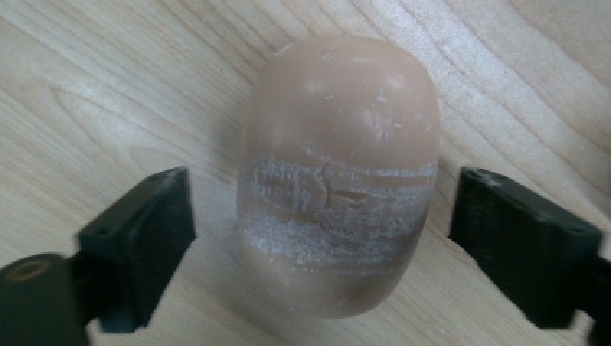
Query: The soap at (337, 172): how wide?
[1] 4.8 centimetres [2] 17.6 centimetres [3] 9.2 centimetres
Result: [1] 4.8 centimetres
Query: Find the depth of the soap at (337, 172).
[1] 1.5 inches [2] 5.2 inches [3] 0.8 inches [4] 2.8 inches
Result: [4] 2.8 inches
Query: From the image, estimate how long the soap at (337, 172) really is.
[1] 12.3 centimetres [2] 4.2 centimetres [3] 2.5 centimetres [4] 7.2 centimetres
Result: [4] 7.2 centimetres
